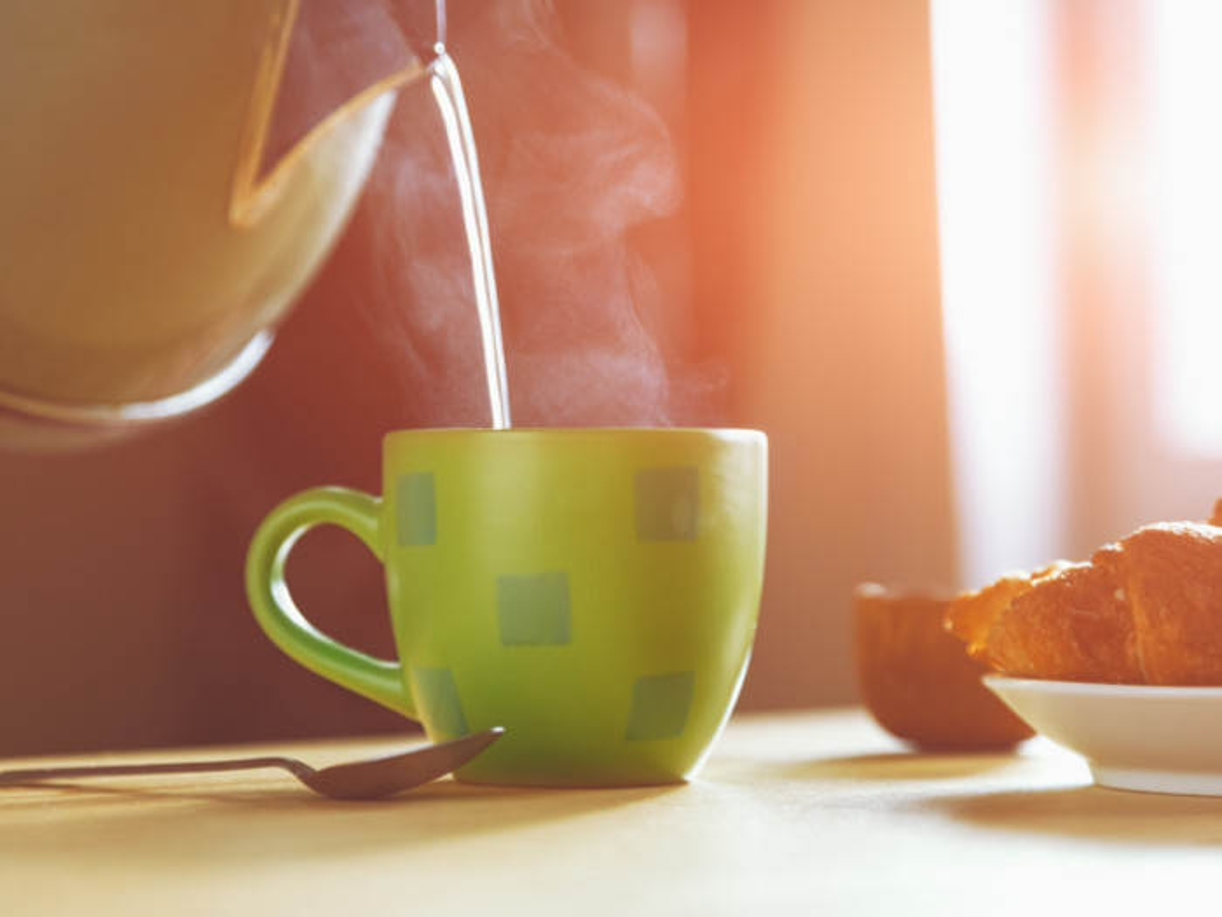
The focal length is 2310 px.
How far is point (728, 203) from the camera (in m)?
0.80
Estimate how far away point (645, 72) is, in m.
0.77
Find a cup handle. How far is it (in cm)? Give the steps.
Location: (290, 615)
Endpoints: (287, 500), (370, 699)
Size in pixels = √((370 − 287)² + (699 − 500)²) = 216 px
Physical size ≈ 5.1 cm
Depth = focal length × physical size ÷ size in pixels = 2310 × 5.1 ÷ 216 = 54.5 cm
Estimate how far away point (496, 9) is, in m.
0.69
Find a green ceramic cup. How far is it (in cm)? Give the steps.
Location: (550, 592)
Endpoints: (247, 579), (756, 603)
Size in pixels = √((756 − 247)² + (603 − 579)²) = 510 px
Physical size ≈ 11.5 cm
Depth = focal length × physical size ÷ size in pixels = 2310 × 11.5 ÷ 510 = 52.1 cm
